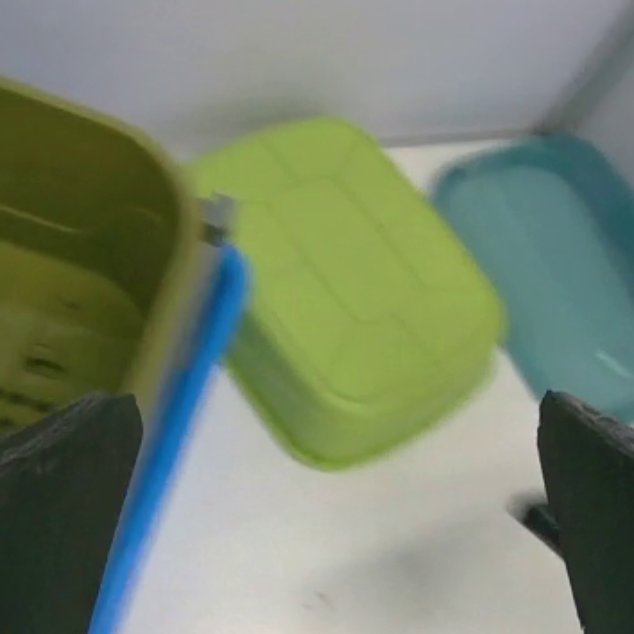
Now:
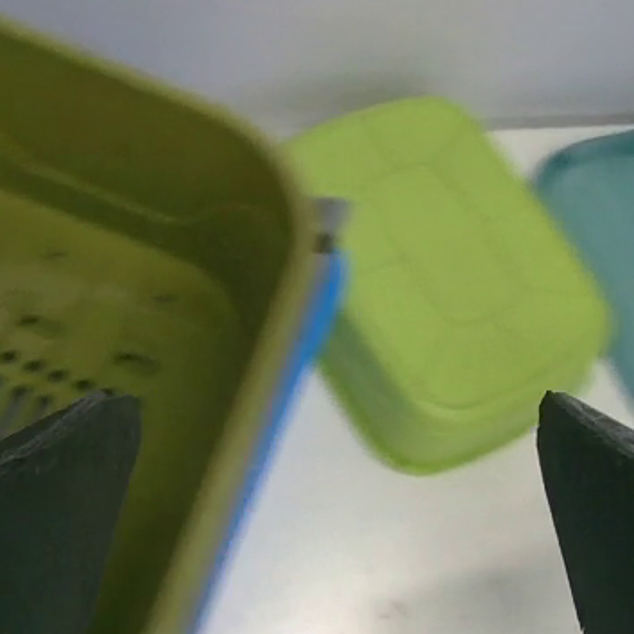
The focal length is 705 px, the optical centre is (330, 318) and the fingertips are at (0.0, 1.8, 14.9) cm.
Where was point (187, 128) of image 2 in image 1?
[84, 139]
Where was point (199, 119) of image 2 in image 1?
[96, 130]
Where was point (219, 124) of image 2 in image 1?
[115, 134]
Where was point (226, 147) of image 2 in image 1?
[122, 155]
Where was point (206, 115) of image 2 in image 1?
[102, 126]
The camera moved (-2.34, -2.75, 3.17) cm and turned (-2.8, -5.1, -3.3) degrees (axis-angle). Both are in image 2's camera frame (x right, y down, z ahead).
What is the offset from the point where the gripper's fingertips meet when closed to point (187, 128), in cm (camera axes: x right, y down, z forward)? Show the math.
In image 1: (84, 139)
Lens distortion: small
With the camera's turn undone = (84, 139) rotated by (2.8, 5.1, 3.3) degrees = (161, 95)
Parallax in y = 95 − 128 = -33 px
Pixels from centre = 95 − 318 = -223 px
Depth = (focal length × move down − pixels from centre × move ahead) ÷ parallax = (705 × (-2.75) − (-223) × 3.17) ÷ (-33) = (-1938.75 − (-706.91)) ÷ (-33) = -1231.84 ÷ (-33) = 37.3 cm
Right of the camera = (x − centre x) × depth ÷ focal length = (187 − 330) × 37.3 ÷ 705 = -7.6 cm
Down from the camera = (y − centre y) × depth ÷ focal length = (128 − 318) × 37.3 ÷ 705 = -10.1 cm
From the fingertips = (right, down, depth) − fingertips = (-7.6, -10.1, 37.3) − (0.0, 1.8, 14.9) = (-7.6, -11.9, 22.4) cm
Would closing now pinch that exact spot? no
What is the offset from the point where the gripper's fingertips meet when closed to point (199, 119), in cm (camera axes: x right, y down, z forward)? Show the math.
In image 1: (96, 130)
Lens distortion: small
With the camera's turn undone = (96, 130) rotated by (2.8, 5.1, 3.3) degrees = (173, 86)
Parallax in y = 86 − 119 = -33 px
Pixels from centre = 86 − 318 = -232 px
Depth = (focal length × move down − pixels from centre × move ahead) ÷ parallax = (705 × (-2.75) − (-232) × 3.17) ÷ (-33) = (-1938.75 − (-735.44)) ÷ (-33) = -1203.31 ÷ (-33) = 36.5 cm
Right of the camera = (x − centre x) × depth ÷ focal length = (199 − 330) × 36.5 ÷ 705 = -6.8 cm
Down from the camera = (y − centre y) × depth ÷ focal length = (119 − 318) × 36.5 ÷ 705 = -10.3 cm
From the fingertips = (right, down, depth) − fingertips = (-6.8, -10.3, 36.5) − (0.0, 1.8, 14.9) = (-6.8, -12.1, 21.6) cm
Would closing now pinch that exact spot? no
